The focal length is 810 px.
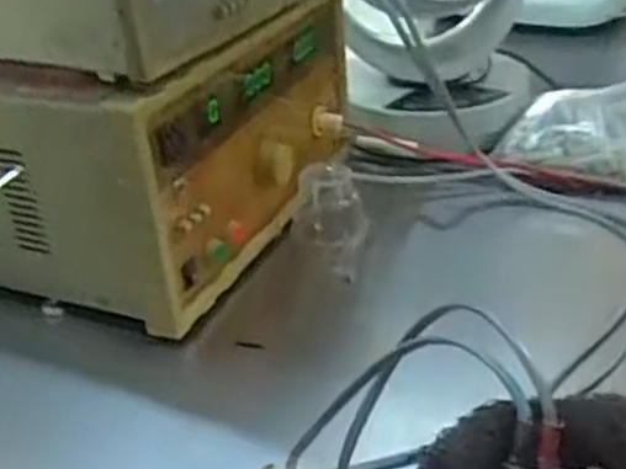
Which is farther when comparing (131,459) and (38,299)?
(38,299)

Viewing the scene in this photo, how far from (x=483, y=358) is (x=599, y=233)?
0.209 meters

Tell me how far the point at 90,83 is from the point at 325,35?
275 mm

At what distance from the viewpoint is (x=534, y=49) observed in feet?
3.428

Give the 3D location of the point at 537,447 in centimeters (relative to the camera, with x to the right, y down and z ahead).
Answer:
(8.0, 7.6, 29.0)

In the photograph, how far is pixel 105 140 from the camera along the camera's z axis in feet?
1.578

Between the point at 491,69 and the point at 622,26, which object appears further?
the point at 622,26

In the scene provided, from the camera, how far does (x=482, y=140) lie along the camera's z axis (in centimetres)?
79.7

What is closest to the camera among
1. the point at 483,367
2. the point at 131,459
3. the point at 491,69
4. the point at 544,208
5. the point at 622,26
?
the point at 131,459

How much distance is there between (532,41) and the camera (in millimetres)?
1033

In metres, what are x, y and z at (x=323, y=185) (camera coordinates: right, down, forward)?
(0.008, -0.040, 0.653)

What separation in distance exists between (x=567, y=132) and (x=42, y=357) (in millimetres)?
471

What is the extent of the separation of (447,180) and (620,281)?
0.165 metres

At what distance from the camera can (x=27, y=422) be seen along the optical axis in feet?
1.583

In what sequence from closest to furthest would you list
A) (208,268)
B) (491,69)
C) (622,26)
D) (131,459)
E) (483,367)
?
1. (131,459)
2. (483,367)
3. (208,268)
4. (491,69)
5. (622,26)

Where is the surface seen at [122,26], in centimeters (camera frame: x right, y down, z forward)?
(-10.8, -11.8, 45.8)

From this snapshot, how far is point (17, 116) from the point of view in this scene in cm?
51.0

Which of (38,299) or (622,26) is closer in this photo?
(38,299)

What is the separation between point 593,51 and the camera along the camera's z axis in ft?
3.694

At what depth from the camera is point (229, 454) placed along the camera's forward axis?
465mm

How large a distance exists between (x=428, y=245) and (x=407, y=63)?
190 mm

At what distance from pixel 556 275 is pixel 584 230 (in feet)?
0.143

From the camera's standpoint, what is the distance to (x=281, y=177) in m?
0.630
